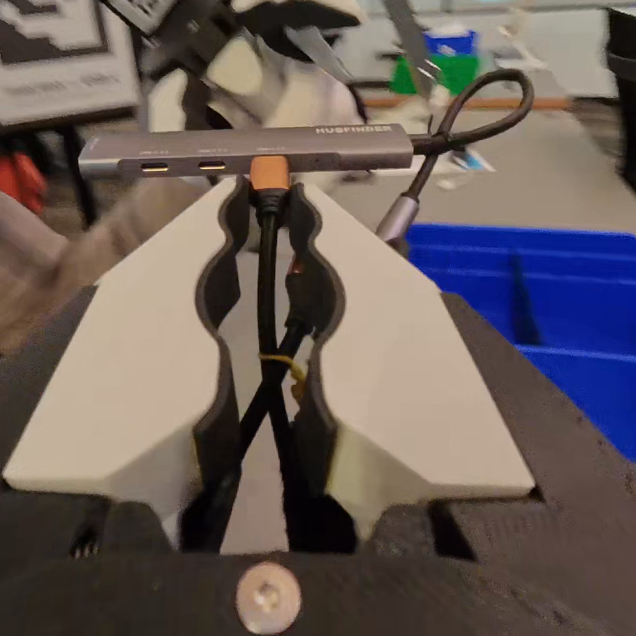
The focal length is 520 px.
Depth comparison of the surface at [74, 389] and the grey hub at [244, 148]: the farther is the grey hub at [244, 148].
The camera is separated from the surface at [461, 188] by 1.095 m.
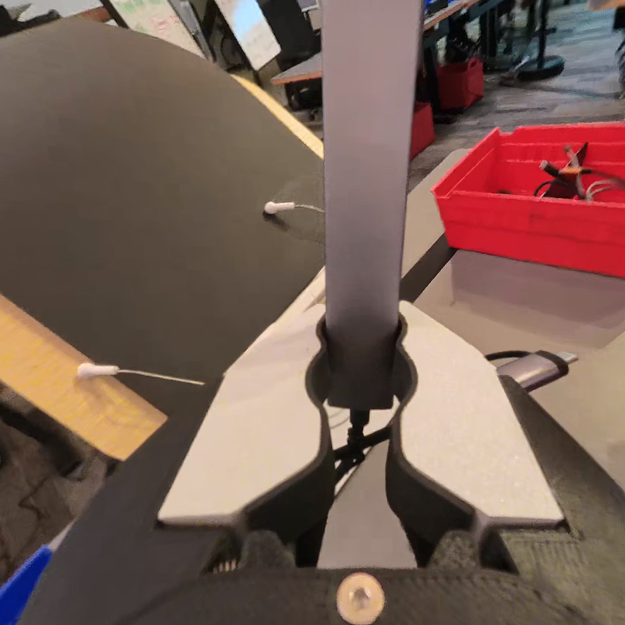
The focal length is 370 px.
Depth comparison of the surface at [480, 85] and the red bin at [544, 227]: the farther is the surface at [480, 85].
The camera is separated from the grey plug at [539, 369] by 0.123 m.
